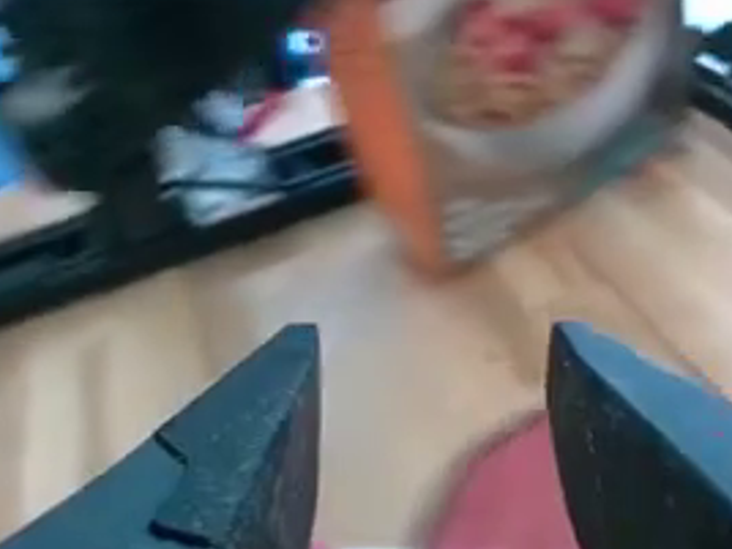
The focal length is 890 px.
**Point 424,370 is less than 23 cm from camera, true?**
No.

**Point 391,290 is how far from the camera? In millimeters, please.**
About 508 mm.

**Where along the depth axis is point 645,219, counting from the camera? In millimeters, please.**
About 506 mm.

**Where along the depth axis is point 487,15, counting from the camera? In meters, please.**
About 0.436 m.

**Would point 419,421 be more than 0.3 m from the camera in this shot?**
Yes.

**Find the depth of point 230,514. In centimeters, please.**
About 6.3 cm.

